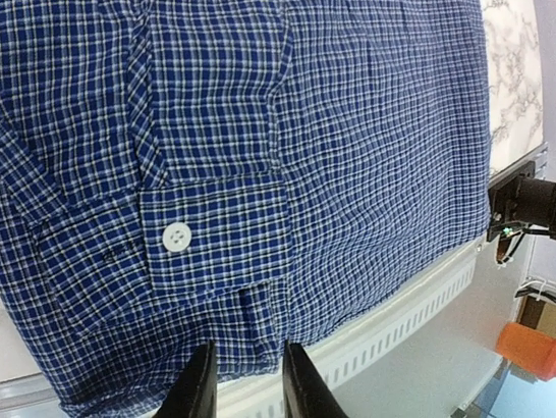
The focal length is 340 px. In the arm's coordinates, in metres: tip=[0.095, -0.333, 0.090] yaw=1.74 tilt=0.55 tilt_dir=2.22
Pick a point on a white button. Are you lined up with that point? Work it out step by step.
White button: pixel (177, 234)
Spot straight below the gripper: (185, 281)
Gap right in the picture ≈ -0.002 m
Gap up in the picture ≈ 0.023 m
Picture right, in the arm's axes = (cos(yaw), sin(yaw)) = (cos(1.74), sin(1.74)) = (-0.168, 0.986)
Picture up, in the arm's axes = (-sin(yaw), cos(yaw)) = (-0.986, -0.168)
Move = gap right * picture right + gap up * picture up = -0.002 * (-0.168, 0.986) + 0.023 * (-0.986, -0.168) = (-0.022, -0.006) m
Goal = tip + move = (0.095, -0.333) + (-0.022, -0.006) = (0.073, -0.339) m
Length of the move = sqrt((-0.022)^2 + (-0.006)^2) = 0.023 m
Lined up (within 0.02 m)? 0.023 >= 0.02, so no
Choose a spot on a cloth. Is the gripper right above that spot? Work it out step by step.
Cloth: pixel (266, 89)
Spot straight below the gripper: (185, 281)
Gap right in the picture ≈ 0.042 m
Gap up in the picture ≈ 0.082 m
Picture right, in the arm's axes = (cos(yaw), sin(yaw)) = (cos(1.74), sin(1.74)) = (-0.168, 0.986)
Picture up, in the arm's axes = (-sin(yaw), cos(yaw)) = (-0.986, -0.168)
Move = gap right * picture right + gap up * picture up = 0.042 * (-0.168, 0.986) + 0.082 * (-0.986, -0.168) = (-0.088, 0.028) m
Goal = tip + move = (0.095, -0.333) + (-0.088, 0.028) = (0.007, -0.305) m
Length of the move = sqrt((-0.088)^2 + 0.028^2) = 0.092 m
Lined up (within 0.02 m)? 0.092 >= 0.02, so no
